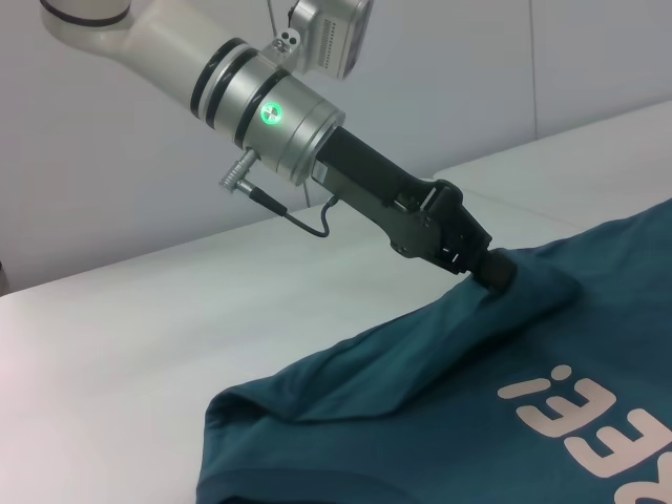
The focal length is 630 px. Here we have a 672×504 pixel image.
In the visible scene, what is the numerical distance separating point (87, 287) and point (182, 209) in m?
0.16

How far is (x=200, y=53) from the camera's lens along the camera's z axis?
0.42 meters

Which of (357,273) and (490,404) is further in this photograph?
(357,273)

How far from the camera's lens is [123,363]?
1.813 ft

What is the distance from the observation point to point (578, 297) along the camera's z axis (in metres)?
0.52

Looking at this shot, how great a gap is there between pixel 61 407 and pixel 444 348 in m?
0.30

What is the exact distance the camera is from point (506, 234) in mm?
671

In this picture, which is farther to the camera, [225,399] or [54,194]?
[54,194]

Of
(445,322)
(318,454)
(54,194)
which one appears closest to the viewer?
(318,454)

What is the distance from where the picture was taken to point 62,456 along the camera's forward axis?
445 millimetres

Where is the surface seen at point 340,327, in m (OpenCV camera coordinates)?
(-0.001, 0.062, 0.548)

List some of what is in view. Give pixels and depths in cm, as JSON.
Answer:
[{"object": "shirt", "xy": [441, 421], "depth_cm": 40.4}]

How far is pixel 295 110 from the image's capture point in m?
0.42

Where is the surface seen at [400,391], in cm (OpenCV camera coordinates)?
(4.0, 9.5, 44.2)

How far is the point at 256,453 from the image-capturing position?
1.312 ft

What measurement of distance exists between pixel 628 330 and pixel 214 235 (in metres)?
0.53

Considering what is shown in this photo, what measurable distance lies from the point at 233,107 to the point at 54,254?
19.08 inches

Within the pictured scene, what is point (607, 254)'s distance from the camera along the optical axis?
0.58m
